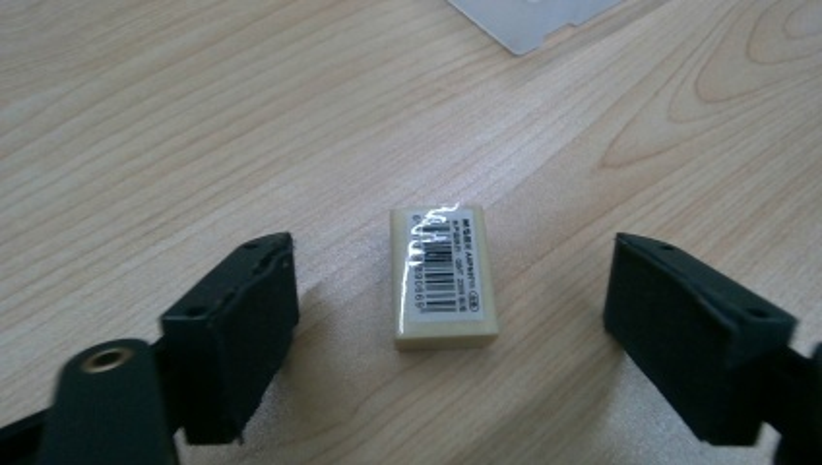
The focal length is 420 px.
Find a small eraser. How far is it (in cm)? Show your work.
Position in the image: (442, 289)
Edges: (440, 208), (447, 348)
Apparent size = √((447 − 440)² + (348 − 208)²) = 140 px
Actual size ≈ 3.2 cm
Depth = focal length × actual size / apparent size = 420 × 3.2 / 140 = 9.6 cm
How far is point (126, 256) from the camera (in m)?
0.111
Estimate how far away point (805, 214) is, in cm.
11.8
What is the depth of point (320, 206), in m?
0.118
